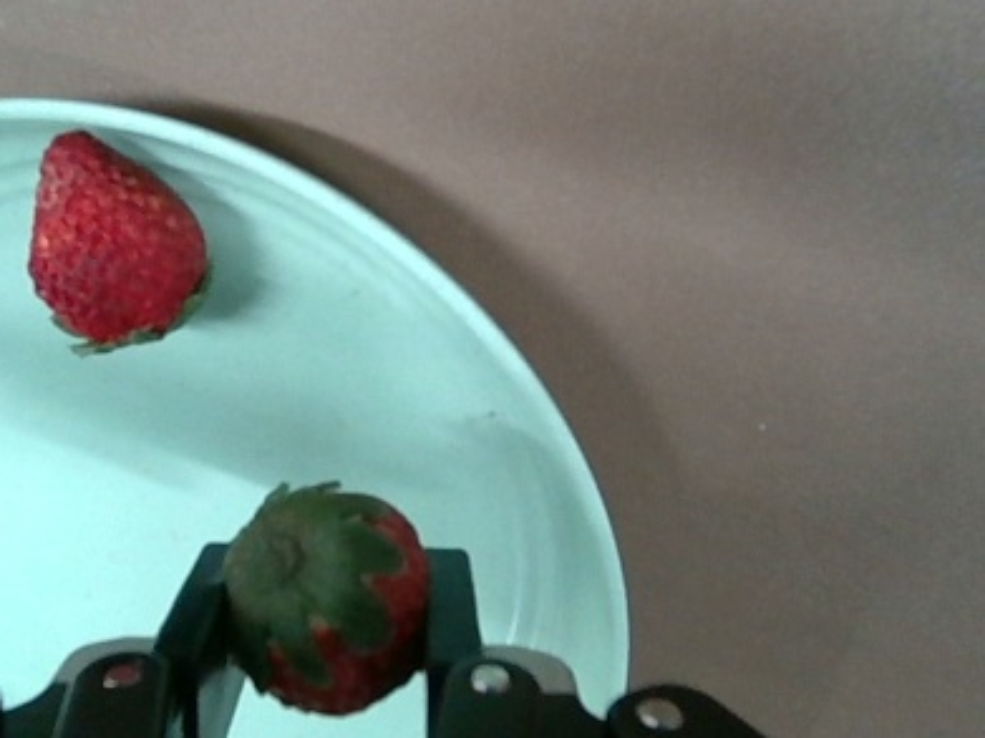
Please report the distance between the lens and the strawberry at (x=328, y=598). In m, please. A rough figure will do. ~0.14 meters
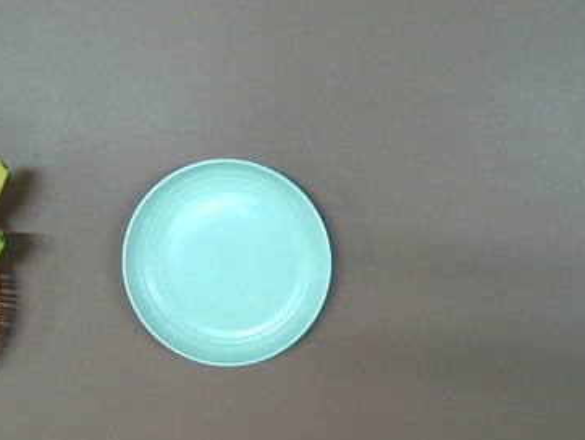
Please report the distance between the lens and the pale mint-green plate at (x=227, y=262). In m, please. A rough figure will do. ~0.62 meters
